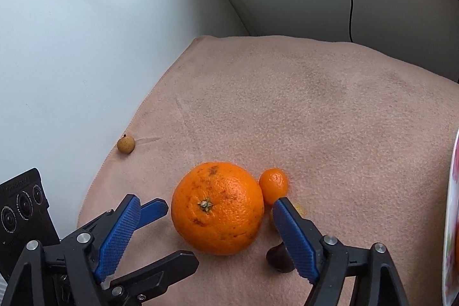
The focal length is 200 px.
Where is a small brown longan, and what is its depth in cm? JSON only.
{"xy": [125, 145], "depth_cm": 28.9}
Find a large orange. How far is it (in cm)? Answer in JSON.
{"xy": [217, 208], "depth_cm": 12.3}
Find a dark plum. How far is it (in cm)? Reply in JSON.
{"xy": [280, 259], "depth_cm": 11.0}
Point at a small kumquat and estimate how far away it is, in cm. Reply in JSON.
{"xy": [273, 185], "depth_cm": 14.0}
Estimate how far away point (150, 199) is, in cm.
22.5
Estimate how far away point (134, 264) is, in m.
0.19
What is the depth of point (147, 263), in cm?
18.3
